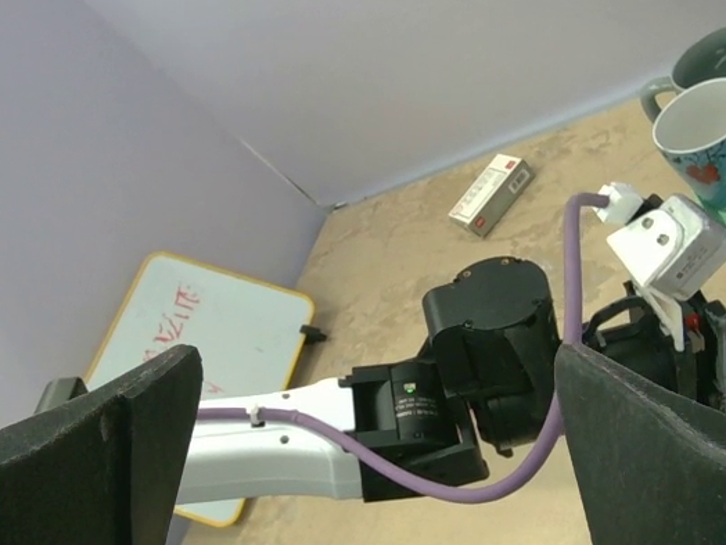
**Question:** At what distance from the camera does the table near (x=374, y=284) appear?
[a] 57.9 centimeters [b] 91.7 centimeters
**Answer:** [b] 91.7 centimeters

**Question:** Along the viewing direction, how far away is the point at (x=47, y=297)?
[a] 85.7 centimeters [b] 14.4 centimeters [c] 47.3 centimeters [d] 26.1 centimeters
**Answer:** [a] 85.7 centimeters

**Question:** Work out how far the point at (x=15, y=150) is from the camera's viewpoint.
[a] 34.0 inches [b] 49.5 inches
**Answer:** [a] 34.0 inches

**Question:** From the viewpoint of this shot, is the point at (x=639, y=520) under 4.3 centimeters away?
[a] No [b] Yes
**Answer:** [a] No

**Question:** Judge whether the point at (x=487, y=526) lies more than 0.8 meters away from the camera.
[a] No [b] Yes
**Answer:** [a] No

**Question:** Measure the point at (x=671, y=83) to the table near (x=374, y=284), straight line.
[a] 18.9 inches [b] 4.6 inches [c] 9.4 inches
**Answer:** [a] 18.9 inches

